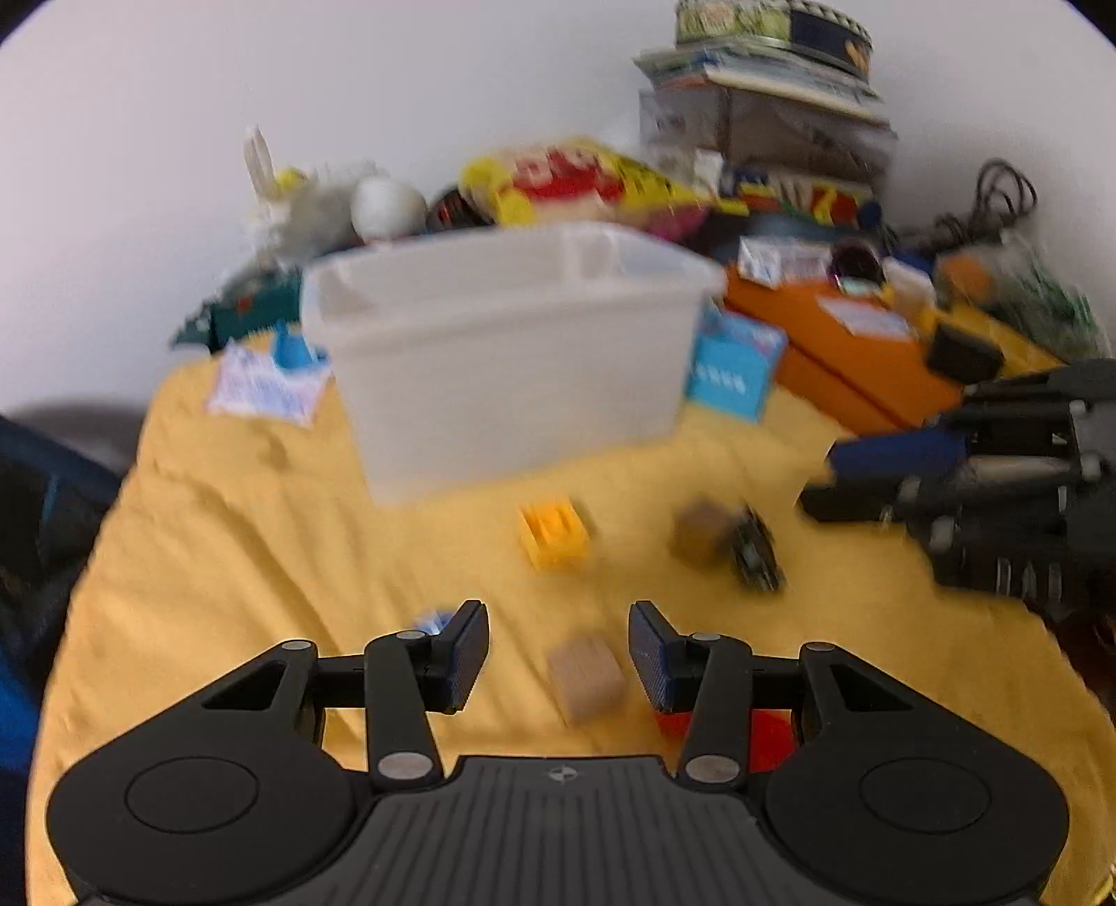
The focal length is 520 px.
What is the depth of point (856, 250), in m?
0.493
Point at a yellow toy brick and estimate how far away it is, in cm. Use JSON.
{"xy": [556, 533], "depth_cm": 29.9}
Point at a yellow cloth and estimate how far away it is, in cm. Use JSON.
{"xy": [245, 536], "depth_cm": 29.6}
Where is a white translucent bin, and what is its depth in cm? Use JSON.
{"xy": [486, 353], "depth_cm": 29.3}
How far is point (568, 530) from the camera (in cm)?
30.1
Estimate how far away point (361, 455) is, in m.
0.309
